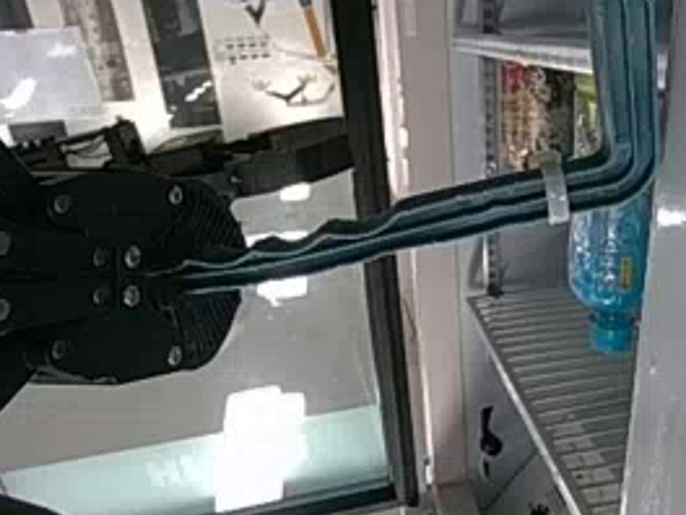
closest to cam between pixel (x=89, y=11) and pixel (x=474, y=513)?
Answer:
pixel (x=89, y=11)
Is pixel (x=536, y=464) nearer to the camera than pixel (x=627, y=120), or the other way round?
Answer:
pixel (x=627, y=120)
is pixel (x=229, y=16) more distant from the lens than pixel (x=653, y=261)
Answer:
Yes
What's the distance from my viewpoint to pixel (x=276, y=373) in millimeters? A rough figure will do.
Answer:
911
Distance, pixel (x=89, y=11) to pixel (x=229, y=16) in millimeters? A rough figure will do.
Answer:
160
